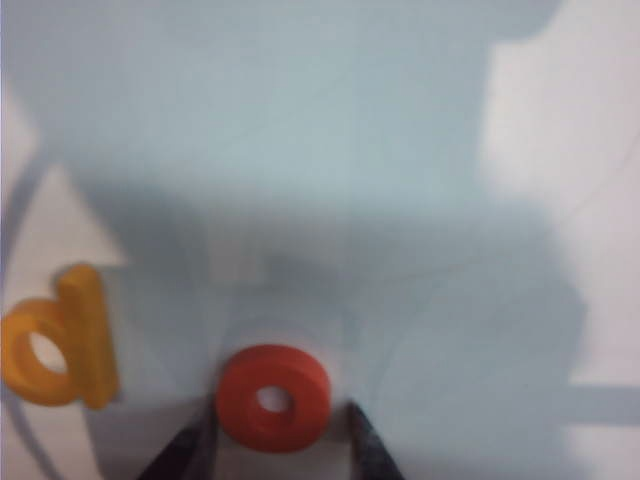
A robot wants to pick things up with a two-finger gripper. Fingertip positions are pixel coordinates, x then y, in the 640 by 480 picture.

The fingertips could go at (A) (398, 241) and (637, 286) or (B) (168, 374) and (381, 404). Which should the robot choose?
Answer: B

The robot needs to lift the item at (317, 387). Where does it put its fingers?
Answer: [[166, 371], [382, 407]]

